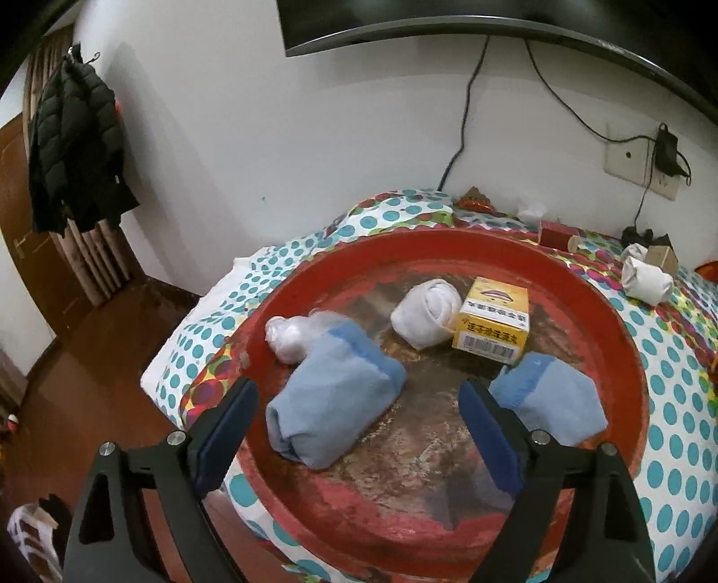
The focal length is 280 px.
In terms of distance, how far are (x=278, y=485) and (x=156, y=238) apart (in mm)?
1520

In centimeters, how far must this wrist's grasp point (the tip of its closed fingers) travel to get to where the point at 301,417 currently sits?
4.0

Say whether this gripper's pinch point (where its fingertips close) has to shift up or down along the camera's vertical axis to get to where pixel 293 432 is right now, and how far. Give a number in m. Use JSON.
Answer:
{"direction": "down", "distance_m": 0.033}

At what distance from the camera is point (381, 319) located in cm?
25.3

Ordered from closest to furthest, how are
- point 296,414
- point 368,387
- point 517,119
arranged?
point 296,414 → point 368,387 → point 517,119

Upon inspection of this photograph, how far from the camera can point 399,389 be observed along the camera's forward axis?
18.3cm

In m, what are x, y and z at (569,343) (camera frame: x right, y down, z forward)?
(0.191, 0.035, 0.195)

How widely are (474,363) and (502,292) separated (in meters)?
0.063

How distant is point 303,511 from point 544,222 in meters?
0.423

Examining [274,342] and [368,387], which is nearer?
[368,387]

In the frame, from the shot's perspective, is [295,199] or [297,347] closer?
[297,347]

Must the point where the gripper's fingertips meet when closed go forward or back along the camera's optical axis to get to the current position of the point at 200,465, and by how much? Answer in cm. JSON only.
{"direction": "back", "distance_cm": 7.2}

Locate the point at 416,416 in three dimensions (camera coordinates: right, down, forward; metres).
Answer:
(0.040, 0.077, 0.175)

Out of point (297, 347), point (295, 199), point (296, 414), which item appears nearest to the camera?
point (296, 414)

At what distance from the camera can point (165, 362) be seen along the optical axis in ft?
1.375

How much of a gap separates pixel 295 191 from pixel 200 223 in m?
0.508

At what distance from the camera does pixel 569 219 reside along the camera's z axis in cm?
35.4

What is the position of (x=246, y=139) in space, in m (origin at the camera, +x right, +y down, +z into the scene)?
(-0.272, -0.403, 0.550)

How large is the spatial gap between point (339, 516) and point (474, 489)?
3.21 inches

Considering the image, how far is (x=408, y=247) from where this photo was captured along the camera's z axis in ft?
1.010

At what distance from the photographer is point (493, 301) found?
0.618 feet

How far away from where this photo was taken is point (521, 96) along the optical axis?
0.898ft

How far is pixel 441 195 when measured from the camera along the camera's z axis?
1.397 feet

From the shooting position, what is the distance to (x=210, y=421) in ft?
0.243

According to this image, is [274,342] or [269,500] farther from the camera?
[274,342]

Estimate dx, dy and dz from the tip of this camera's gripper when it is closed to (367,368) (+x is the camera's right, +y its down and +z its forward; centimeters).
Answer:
(0.6, 0.6, 4.1)

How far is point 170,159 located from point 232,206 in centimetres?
37.0
